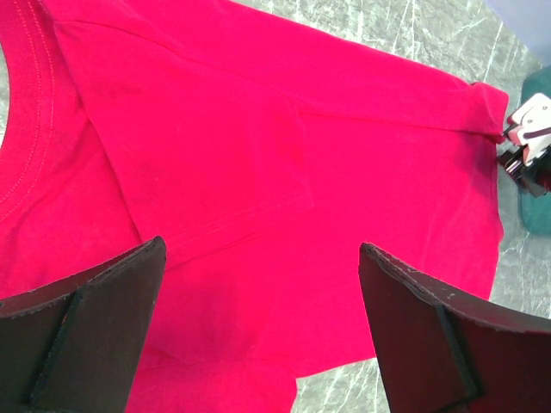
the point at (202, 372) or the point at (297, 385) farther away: the point at (297, 385)
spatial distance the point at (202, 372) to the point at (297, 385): 112 mm
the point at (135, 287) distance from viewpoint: 119 mm
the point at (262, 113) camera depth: 320 mm
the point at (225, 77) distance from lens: 302 mm
